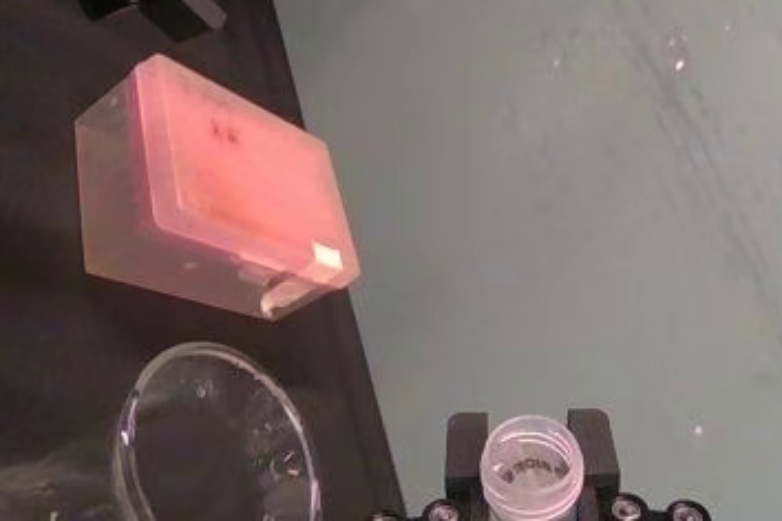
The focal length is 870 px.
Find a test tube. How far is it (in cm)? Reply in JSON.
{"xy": [533, 469], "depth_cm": 14.5}
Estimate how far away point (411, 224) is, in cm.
94.5
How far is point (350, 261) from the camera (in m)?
0.420
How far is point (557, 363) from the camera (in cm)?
81.1
